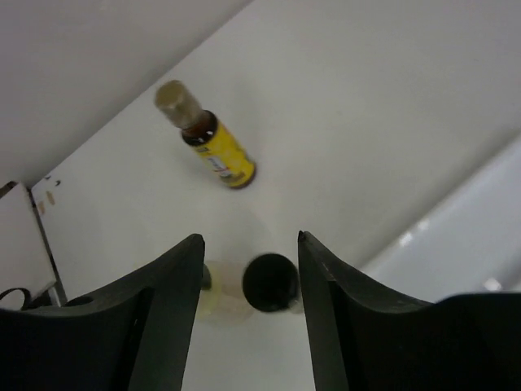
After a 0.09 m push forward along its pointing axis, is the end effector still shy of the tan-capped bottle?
Yes

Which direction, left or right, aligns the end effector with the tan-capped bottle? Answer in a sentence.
In this image, the tan-capped bottle sits on the gripper's left.

